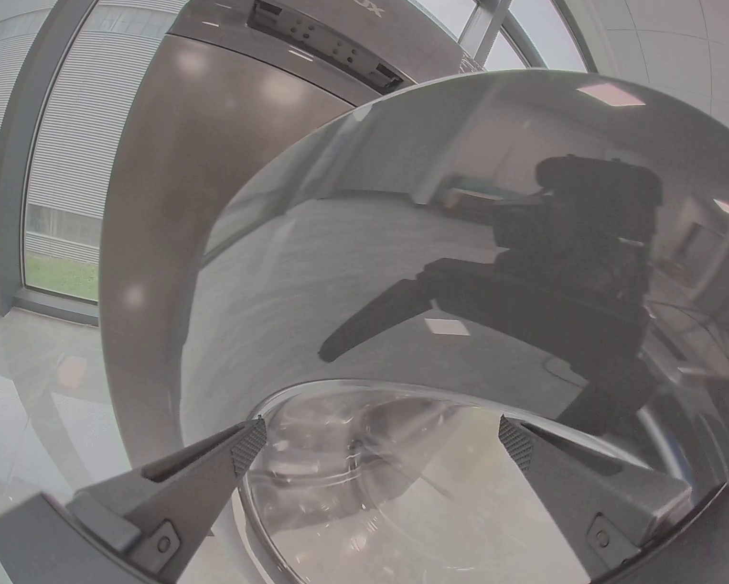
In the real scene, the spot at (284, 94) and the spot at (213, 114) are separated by 4.9 cm, point to point.
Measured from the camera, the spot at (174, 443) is 16.8 cm away.
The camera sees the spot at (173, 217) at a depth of 14.2 cm.
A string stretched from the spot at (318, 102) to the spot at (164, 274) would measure 16.4 cm.
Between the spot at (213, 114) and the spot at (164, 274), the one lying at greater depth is the spot at (164, 274).
